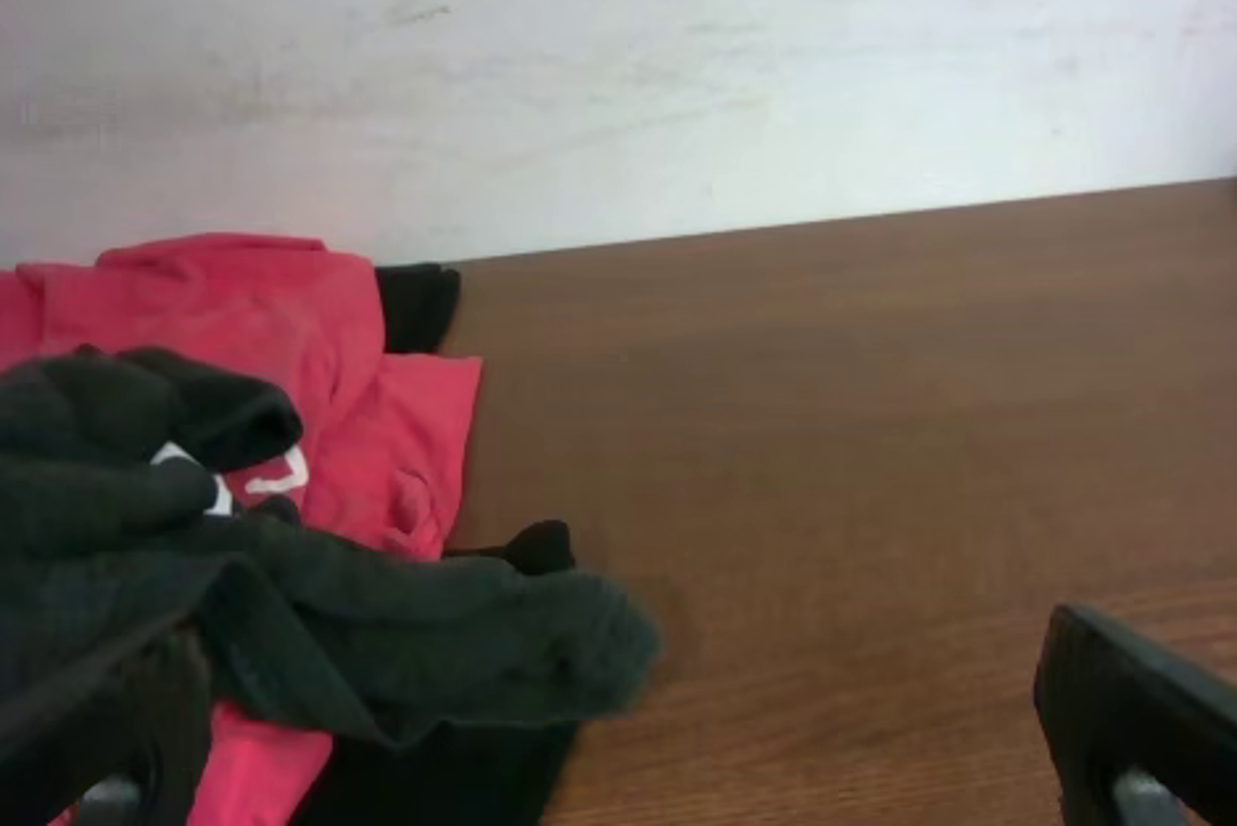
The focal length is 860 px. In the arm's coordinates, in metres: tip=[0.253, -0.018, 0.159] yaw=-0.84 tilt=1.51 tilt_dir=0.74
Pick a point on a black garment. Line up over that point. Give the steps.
Black garment: at (75, 550)
Going straight down, the gripper lands: below the picture
Gap right in the picture ≈ -0.166 m
Gap up in the picture ≈ 0.118 m
Picture right, in the arm's axes = (cos(yaw), sin(yaw)) = (cos(-0.84), sin(-0.84)) = (0.667, -0.745)
Picture up, in the arm's axes = (-sin(yaw), cos(yaw)) = (0.745, 0.667)
Move = gap right × picture right + gap up × picture up = -0.166 × (0.667, -0.745) + 0.118 × (0.745, 0.667) = (-0.023, 0.202) m
Goal = tip + move = (0.253, -0.018) + (-0.023, 0.202) = (0.230, 0.184) m
Length of the move = √((-0.023)² + 0.202²) = 0.203 m
Lined up before moving (within 0.02 m)? 0.203 ≥ 0.02, so no
